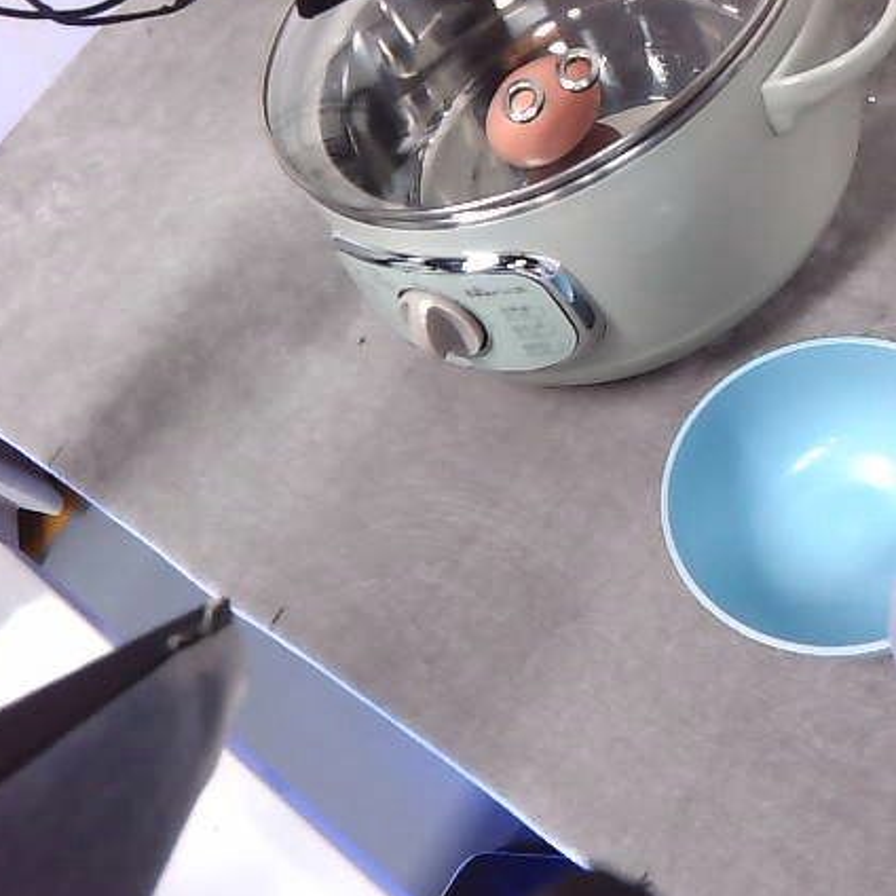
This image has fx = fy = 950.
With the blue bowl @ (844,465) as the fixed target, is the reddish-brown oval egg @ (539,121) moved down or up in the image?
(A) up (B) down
B

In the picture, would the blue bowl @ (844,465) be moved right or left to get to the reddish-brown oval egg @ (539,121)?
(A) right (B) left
B

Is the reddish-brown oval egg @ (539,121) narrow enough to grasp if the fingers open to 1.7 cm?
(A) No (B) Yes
A

